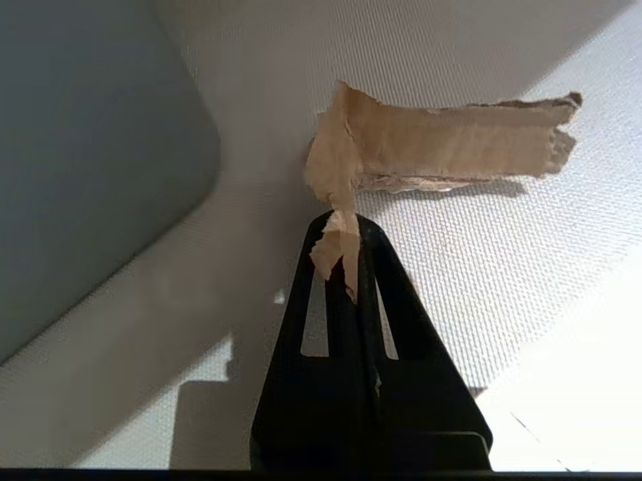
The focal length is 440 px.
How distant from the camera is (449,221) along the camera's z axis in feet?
0.550

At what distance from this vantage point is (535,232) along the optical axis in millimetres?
161

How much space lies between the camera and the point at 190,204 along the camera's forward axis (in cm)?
18.5

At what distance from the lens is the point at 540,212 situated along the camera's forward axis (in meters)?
0.165

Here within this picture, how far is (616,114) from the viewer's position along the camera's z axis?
0.182 m

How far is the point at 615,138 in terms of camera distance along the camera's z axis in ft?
0.574

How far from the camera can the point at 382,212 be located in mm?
172

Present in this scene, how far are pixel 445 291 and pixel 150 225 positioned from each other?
0.116 meters

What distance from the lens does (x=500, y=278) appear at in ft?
0.495

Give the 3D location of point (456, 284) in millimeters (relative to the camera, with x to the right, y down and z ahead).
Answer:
(46, 15, 151)

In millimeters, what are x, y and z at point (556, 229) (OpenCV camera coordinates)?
(85, -4, 159)

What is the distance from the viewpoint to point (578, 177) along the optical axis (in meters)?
0.170

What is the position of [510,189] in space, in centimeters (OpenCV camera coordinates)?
(7.3, -2.0, 17.0)
